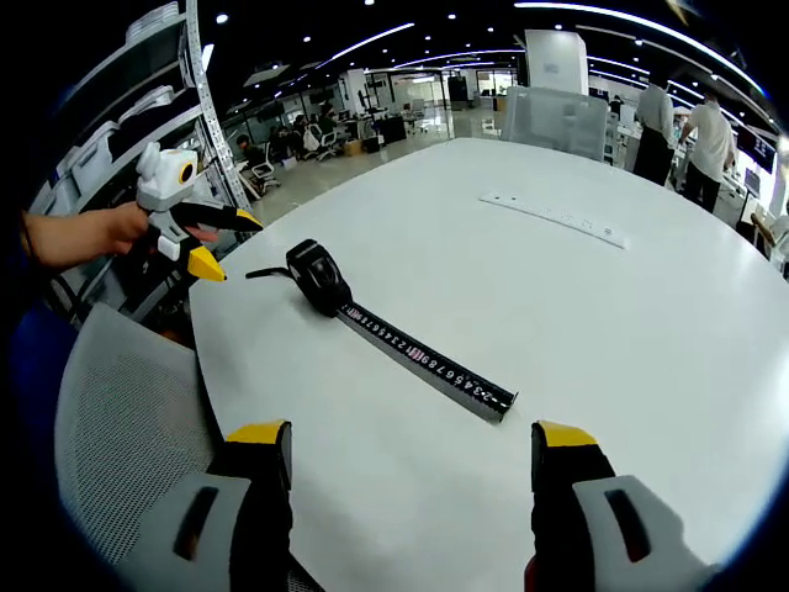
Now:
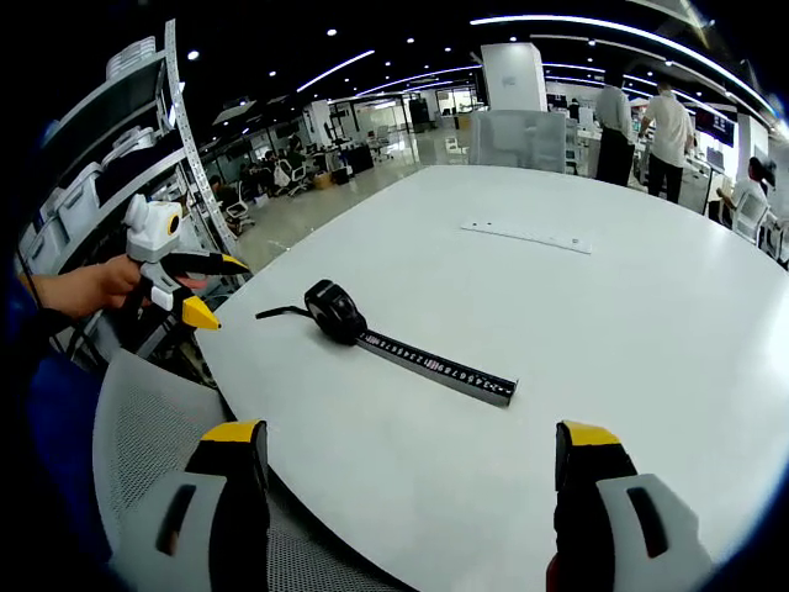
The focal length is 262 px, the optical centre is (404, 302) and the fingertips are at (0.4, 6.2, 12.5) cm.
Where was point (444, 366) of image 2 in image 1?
[429, 358]
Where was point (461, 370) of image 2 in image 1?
[449, 367]
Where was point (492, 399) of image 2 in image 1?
[483, 412]
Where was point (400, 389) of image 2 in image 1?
[379, 375]
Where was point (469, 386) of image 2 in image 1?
[456, 390]
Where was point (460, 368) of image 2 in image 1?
[448, 363]
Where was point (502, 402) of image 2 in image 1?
[494, 417]
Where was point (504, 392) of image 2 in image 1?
[499, 406]
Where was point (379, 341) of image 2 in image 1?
[361, 316]
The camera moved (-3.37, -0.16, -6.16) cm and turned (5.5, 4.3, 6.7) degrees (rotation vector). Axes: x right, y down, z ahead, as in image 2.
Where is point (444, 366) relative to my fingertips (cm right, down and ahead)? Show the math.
Match in image 1: (429, 358)
Lens distortion: small
Corrected for the turn = (429, 358) rotated by (-5.5, -4.3, -6.7) degrees = (418, 382)
Disparity in x = 418 - 444 = -26 px
Pixels from centre = 418 - 404 = 14 px
Depth = (focal length × move right - pixels from centre × move ahead) / disparity = (262 × (-3.37) - 14 × (-6.16)) / (-26) = (-882.94 - (-86.24)) / (-26) = -796.7 / (-26) = 30.6 cm
Right of the camera ≈ 4.8 cm
Down from the camera ≈ 7.8 cm
Offset = (right, down, depth) - fingertips = (4.8, 7.8, 30.6) - (0.4, 6.2, 12.5) = (4.4, 1.6, 18.1) cm
Between the fingers? no
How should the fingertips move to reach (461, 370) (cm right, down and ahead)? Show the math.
Match in image 1: (449, 367)
Lens distortion: too large to triangulate
Estimated depth ≈ 28.9 cm
Right of the camera ≈ 6.6 cm
Down from the camera ≈ 7.8 cm
Offset = (right, down, depth) - fingertips = (6.6, 7.8, 28.9) - (0.4, 6.2, 12.5) = (6.2, 1.6, 16.4) cm
Between the fingers? no
